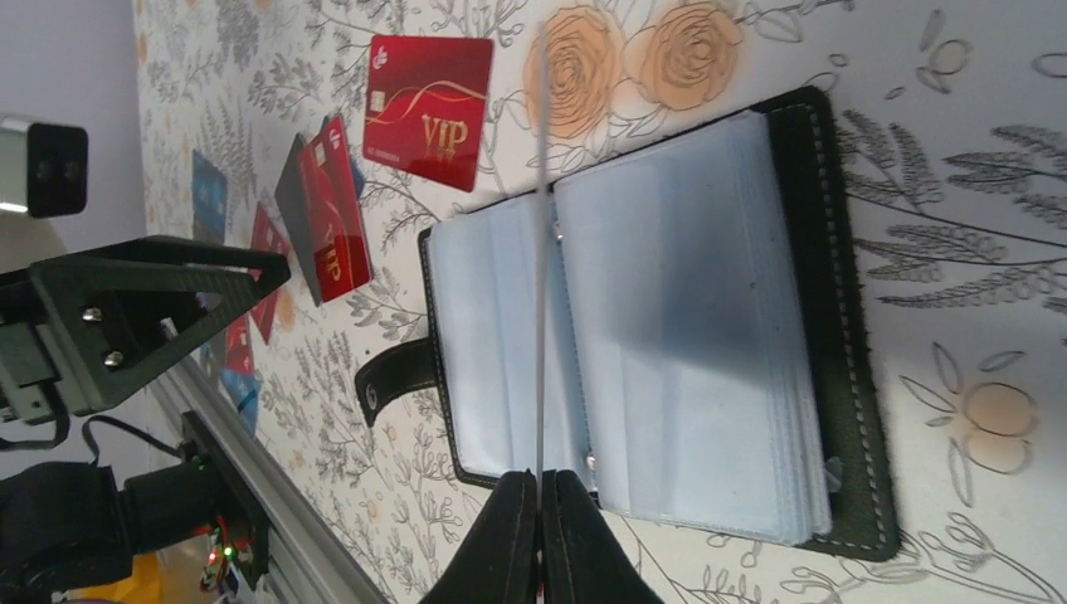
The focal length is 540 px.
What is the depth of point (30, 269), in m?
0.212
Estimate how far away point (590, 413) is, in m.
0.160
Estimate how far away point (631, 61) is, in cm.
15.0
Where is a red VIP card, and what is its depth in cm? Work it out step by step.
Pixel: (428, 81)
Opposite edges: (415, 174), (432, 38)
Size in pixels = sqrt((432 - 415)**2 + (174 - 38)**2) = 137 px
True size ~ 5.3 cm
Distance = focal length * true size / size in pixels = 540 * 5.3 / 137 = 20.9 cm
